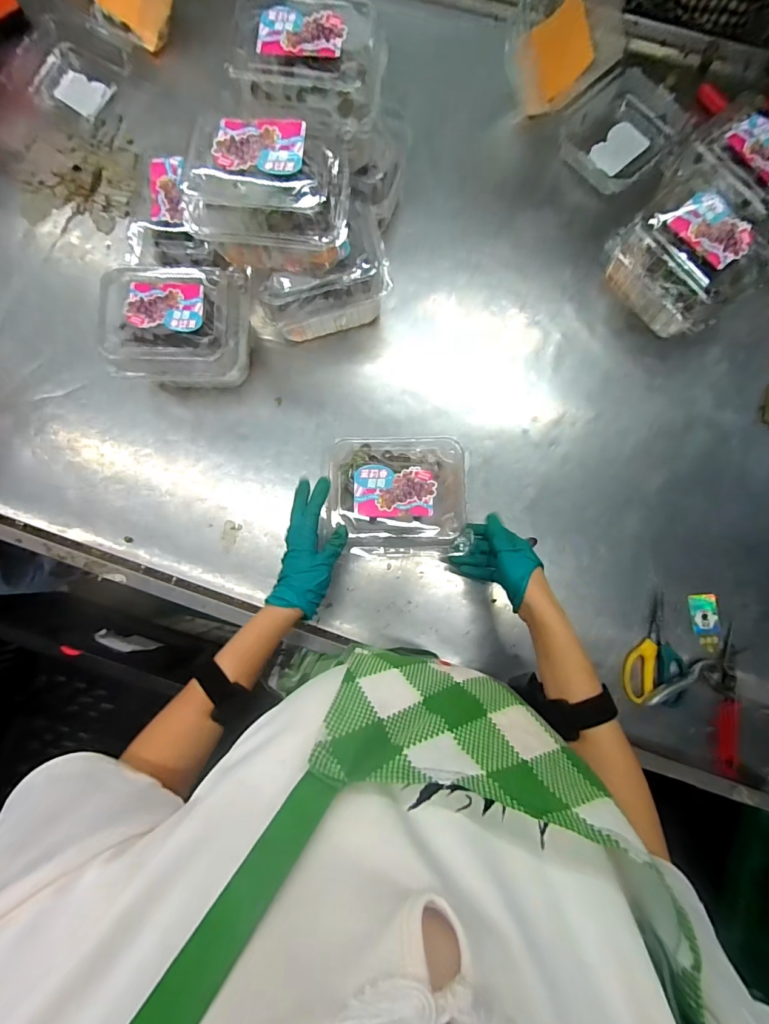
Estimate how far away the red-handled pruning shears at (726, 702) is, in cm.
51.9
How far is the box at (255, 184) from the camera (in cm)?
46.2
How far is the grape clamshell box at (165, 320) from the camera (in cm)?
55.5
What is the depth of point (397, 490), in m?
0.463
